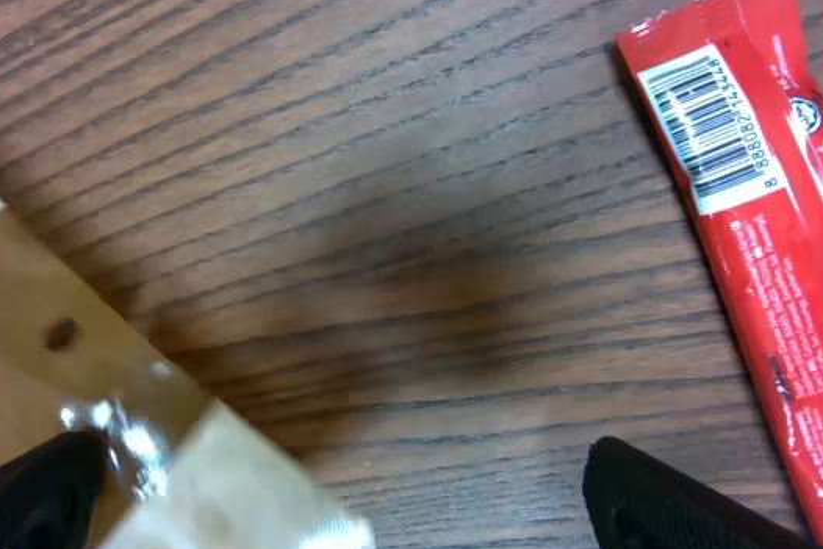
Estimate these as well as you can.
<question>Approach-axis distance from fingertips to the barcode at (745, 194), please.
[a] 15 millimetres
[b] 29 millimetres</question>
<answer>b</answer>
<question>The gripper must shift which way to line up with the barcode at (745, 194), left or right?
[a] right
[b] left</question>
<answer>a</answer>
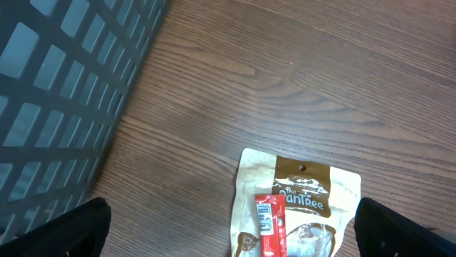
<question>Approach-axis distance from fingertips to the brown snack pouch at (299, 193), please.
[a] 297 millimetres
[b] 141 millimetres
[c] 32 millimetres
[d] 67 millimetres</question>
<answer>b</answer>
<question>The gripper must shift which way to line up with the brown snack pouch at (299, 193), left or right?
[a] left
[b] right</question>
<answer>b</answer>
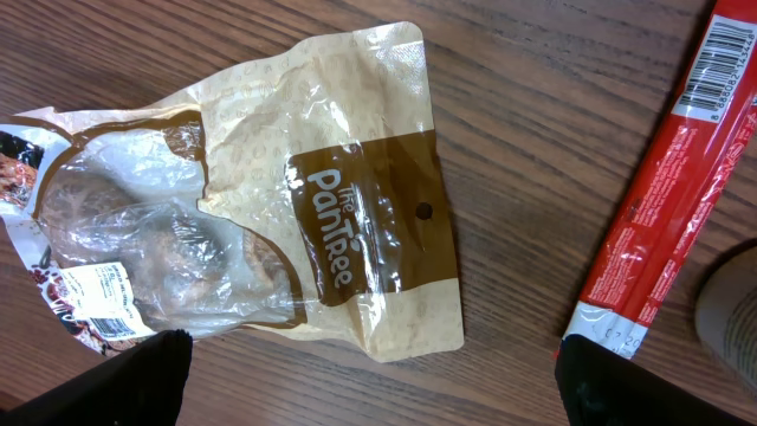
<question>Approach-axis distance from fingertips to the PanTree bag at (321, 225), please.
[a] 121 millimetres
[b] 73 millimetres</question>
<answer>b</answer>
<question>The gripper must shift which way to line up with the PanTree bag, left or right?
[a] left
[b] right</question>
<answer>a</answer>
